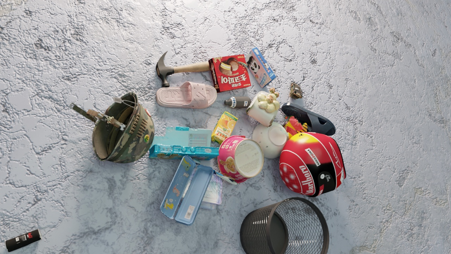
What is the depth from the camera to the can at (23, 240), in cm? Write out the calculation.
Edges: (6, 247), (39, 234)
True size across the view ≈ 9.8 cm
Size in pixels = √((39 − 6)² + (247 − 234)²) = 35 px
Focal length ≈ 320 px
Distance from the camera = focal length × true size ÷ size in pixels = 320 × 9.8 ÷ 35 = 89.6 cm
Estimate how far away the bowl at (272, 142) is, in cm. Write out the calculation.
Edges: (273, 121), (273, 158)
True size across the view ≈ 14.5 cm
Size in pixels = 158 − 121 = 37 px
Distance from the camera = focal length × true size ÷ size in pixels = 320 × 14.5 ÷ 37 = 125.4 cm
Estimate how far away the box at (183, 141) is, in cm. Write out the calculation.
Edges: (150, 147), (218, 148)
True size across the view ≈ 23.6 cm
Size in pixels = √((218 − 150)² + (148 − 147)²) = 68 px
Distance from the camera = focal length × true size ÷ size in pixels = 320 × 23.6 ÷ 68 = 111.1 cm
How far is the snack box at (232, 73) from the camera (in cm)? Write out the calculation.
Edges: (211, 76), (247, 69)
True size across the view ≈ 14.7 cm
Size in pixels = √((247 − 211)² + (76 − 69)²) = 37 px
Distance from the camera = focal length × true size ÷ size in pixels = 320 × 14.7 ÷ 37 = 127.1 cm
